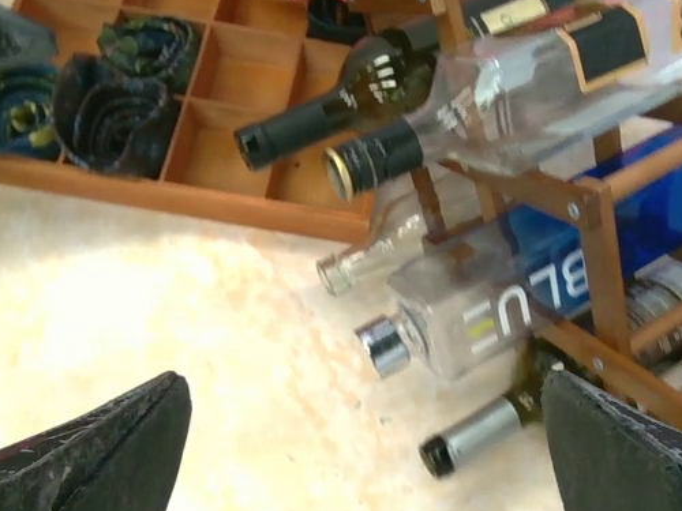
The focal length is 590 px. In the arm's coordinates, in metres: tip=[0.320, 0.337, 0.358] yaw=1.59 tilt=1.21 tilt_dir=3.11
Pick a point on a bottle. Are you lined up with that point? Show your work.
Bottle: pixel (532, 89)
Spot straight below the gripper: (317, 469)
Error right in the picture ≈ 0.093 m
Error up in the picture ≈ 0.173 m
Picture right, in the arm's axes = (cos(yaw), sin(yaw)) = (cos(1.59), sin(1.59)) = (-0.019, 1.000)
Picture up, in the arm's axes = (-sin(yaw), cos(yaw)) = (-1.000, -0.019)
Move = error right × picture right + error up × picture up = 0.093 × (-0.019, 1.000) + 0.173 × (-1.000, -0.019) = (-0.175, 0.090) m
New position = tip + move = (0.320, 0.337) + (-0.175, 0.090) = (0.145, 0.427) m
Length of the move = √((-0.175)² + 0.090²) = 0.197 m
Lined up (within 0.02 m)? 0.197 ≥ 0.02, so no
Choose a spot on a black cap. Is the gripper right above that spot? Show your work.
Black cap: pixel (375, 157)
Spot straight below the gripper: (317, 469)
Error right in the picture ≈ 0.015 m
Error up in the picture ≈ 0.138 m
Picture right, in the arm's axes = (cos(yaw), sin(yaw)) = (cos(1.59), sin(1.59)) = (-0.019, 1.000)
Picture up, in the arm's axes = (-sin(yaw), cos(yaw)) = (-1.000, -0.019)
Move = error right × picture right + error up × picture up = 0.015 × (-0.019, 1.000) + 0.138 × (-1.000, -0.019) = (-0.138, 0.012) m
New position = tip + move = (0.320, 0.337) + (-0.138, 0.012) = (0.182, 0.349) m
Length of the move = √((-0.138)² + 0.012²) = 0.139 m
Lined up (within 0.02 m)? 0.139 ≥ 0.02, so no
